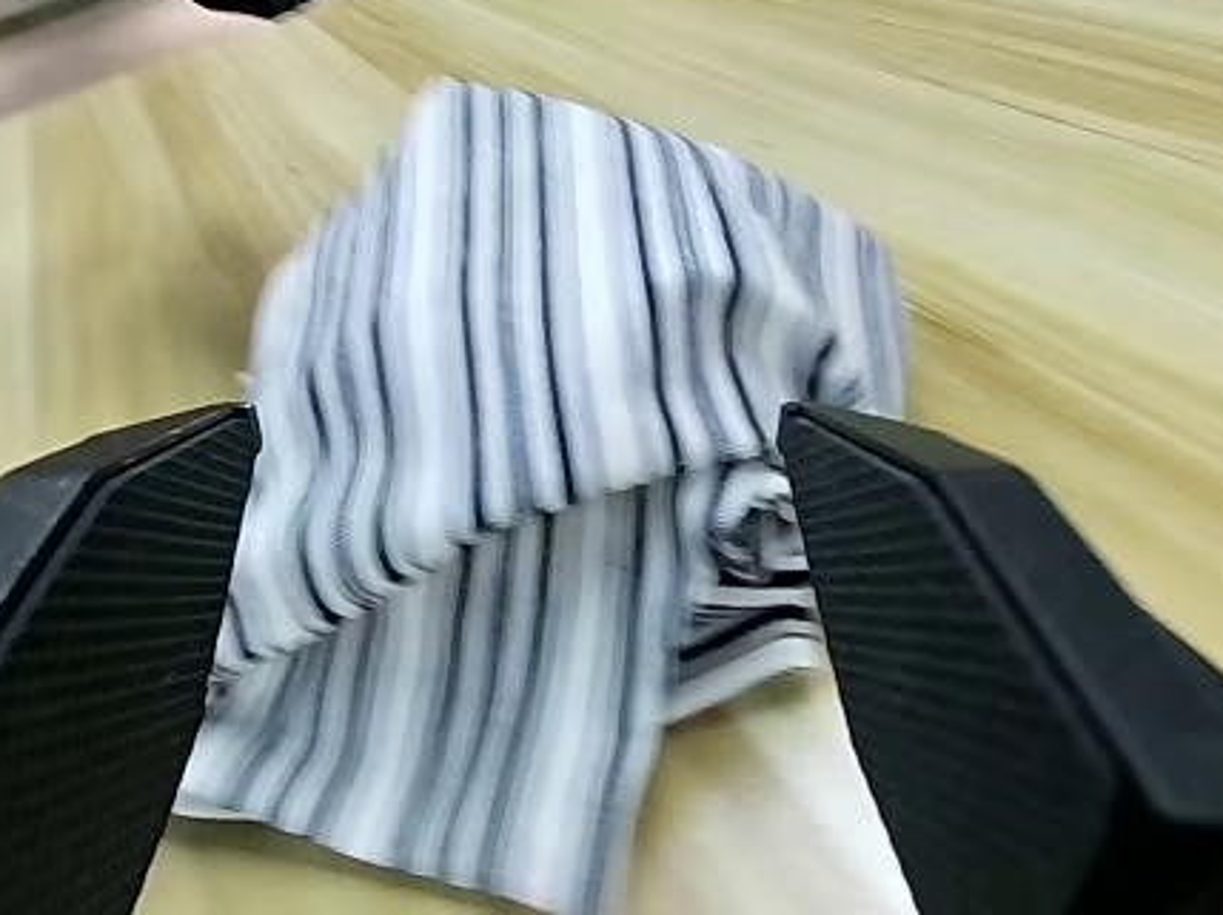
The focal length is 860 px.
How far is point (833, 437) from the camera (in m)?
0.088
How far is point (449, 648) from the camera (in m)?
0.188
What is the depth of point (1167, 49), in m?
0.335
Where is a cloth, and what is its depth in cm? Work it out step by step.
Pixel: (557, 277)
Edge pixels: (435, 877), (644, 127)
Size in the image = sqrt((644 - 435)^2 + (877 - 127)^2) = 779 px
Actual size ≈ 16.1 cm
Distance from the camera = focal length * actual size / size in the image = 860 * 16.1 / 779 = 17.8 cm
